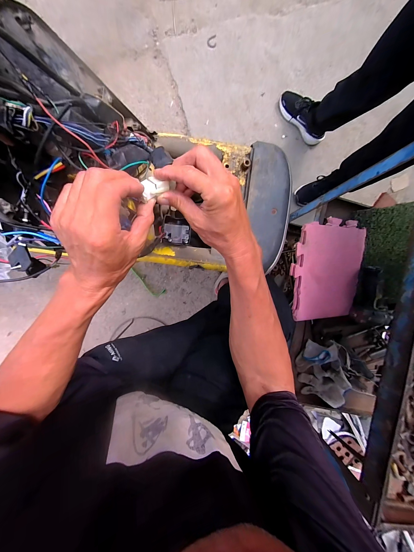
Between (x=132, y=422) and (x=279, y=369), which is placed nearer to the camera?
(x=132, y=422)

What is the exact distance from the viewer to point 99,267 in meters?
0.223

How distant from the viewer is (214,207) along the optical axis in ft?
0.747

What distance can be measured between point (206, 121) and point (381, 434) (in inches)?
46.14

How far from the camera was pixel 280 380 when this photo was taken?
0.307 m

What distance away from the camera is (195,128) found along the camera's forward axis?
0.920 meters

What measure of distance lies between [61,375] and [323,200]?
0.729 meters

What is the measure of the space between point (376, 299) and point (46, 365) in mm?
763

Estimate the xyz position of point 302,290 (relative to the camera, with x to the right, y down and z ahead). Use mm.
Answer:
(266, 41, 553)

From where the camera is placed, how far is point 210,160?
0.769 feet

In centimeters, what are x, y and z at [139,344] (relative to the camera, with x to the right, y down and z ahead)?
(-15.3, 15.5, 45.3)

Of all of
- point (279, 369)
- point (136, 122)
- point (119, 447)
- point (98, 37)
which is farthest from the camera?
point (98, 37)

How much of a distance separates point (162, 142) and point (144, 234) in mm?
257

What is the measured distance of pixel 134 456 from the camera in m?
0.205

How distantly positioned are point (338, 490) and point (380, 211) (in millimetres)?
664

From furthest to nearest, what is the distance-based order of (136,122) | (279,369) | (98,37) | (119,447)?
(98,37) → (136,122) → (279,369) → (119,447)

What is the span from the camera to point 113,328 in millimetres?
959

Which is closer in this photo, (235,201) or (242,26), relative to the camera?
(235,201)

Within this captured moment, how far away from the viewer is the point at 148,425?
25.5cm

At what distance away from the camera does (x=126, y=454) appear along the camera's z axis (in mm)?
205

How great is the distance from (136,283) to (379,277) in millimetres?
919

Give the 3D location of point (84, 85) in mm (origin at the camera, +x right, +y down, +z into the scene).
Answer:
(-159, -249, 259)

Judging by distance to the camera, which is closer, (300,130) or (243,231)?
(243,231)
